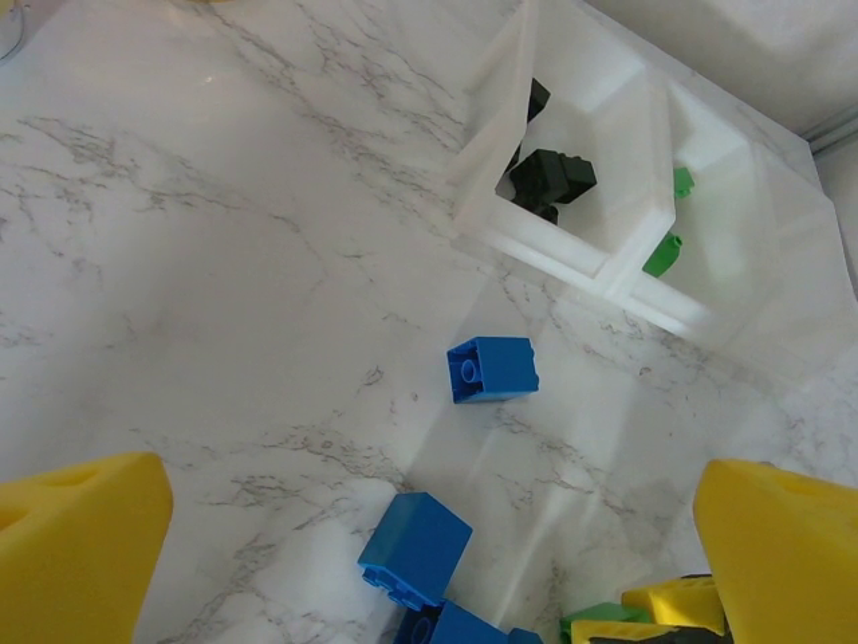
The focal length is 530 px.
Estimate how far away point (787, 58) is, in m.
0.63
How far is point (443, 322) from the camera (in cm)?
31.9
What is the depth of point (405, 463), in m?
0.28
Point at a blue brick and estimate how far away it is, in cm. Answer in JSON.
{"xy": [448, 624], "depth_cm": 23.0}
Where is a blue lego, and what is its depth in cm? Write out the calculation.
Location: (489, 368)
Opposite edges: (450, 371), (534, 364)
Span in pixels = sqrt((534 - 450)^2 + (371 - 364)^2) = 84 px
True span: about 4.9 cm
Depth = focal length * true span / span in pixels = 530 * 4.9 / 84 = 30.9 cm
